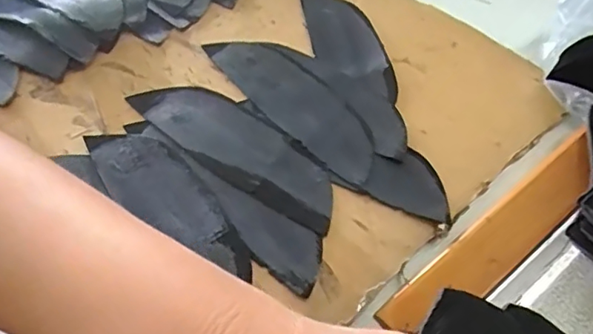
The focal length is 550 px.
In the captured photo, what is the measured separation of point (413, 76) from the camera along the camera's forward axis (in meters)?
0.380

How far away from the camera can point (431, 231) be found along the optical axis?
0.306 m

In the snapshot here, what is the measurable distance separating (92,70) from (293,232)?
0.602ft

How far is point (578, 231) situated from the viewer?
272 millimetres

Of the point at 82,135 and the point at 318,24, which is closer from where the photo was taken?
the point at 82,135

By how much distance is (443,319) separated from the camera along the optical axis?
0.205m

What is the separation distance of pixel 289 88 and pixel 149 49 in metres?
0.105

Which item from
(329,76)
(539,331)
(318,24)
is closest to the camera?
(539,331)

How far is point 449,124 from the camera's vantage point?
35.4 cm

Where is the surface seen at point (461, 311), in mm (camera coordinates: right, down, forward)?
(61, 54, 207)

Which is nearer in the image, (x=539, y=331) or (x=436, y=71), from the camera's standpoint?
(x=539, y=331)

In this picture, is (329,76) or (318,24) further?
(318,24)

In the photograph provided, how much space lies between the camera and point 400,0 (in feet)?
1.433

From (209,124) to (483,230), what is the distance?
0.173 metres

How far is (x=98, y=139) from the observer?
1.106 feet

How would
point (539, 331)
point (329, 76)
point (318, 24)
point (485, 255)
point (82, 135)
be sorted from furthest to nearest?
point (318, 24) > point (329, 76) > point (82, 135) > point (485, 255) > point (539, 331)

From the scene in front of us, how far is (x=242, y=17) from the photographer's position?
1.375 feet

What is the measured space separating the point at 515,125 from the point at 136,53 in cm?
25.8

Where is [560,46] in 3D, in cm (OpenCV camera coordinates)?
(18.0, -8.2, 37.8)

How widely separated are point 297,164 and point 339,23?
14.0 centimetres

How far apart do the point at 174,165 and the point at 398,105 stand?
14.8cm

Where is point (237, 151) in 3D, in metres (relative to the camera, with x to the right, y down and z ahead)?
(-0.035, -0.009, 0.332)

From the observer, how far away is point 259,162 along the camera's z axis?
32.9cm
